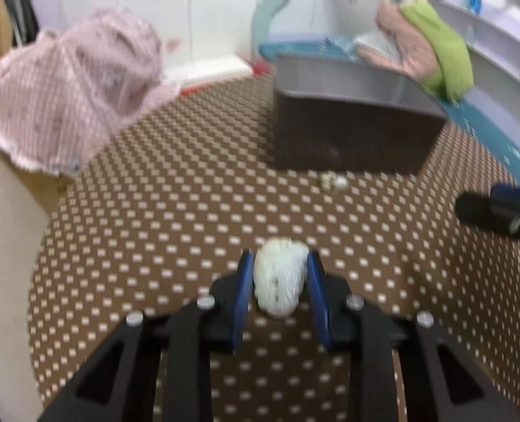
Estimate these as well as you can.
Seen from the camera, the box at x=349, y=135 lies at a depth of 15.2 cm.
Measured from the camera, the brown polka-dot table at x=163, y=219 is 15.3 cm away.
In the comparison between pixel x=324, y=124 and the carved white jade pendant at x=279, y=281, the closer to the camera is the carved white jade pendant at x=279, y=281.
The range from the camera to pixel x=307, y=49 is 115.1 cm.
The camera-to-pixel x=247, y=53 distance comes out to 123.5 cm.
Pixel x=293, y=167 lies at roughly 17.8 cm from the camera.
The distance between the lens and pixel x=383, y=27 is 92.2 cm.
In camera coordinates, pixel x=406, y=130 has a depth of 14.4 cm.
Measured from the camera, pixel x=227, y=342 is 6.6 cm away.
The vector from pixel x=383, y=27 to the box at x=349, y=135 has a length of 142.1 cm.
